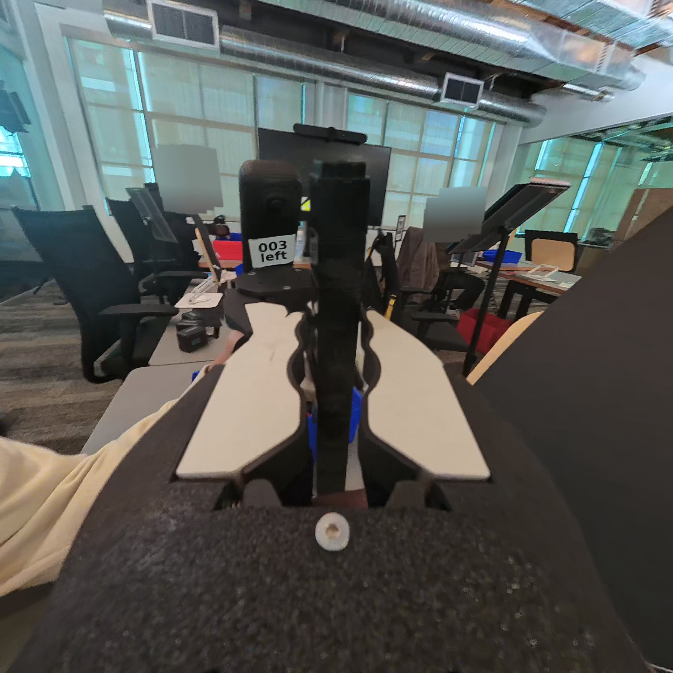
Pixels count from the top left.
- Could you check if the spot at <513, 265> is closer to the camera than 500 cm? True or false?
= true
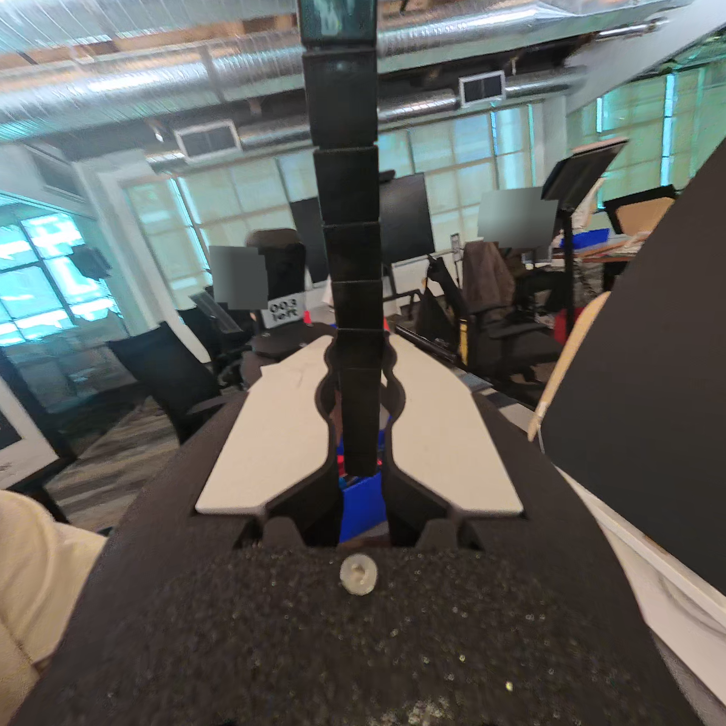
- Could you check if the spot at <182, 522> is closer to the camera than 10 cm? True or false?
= true
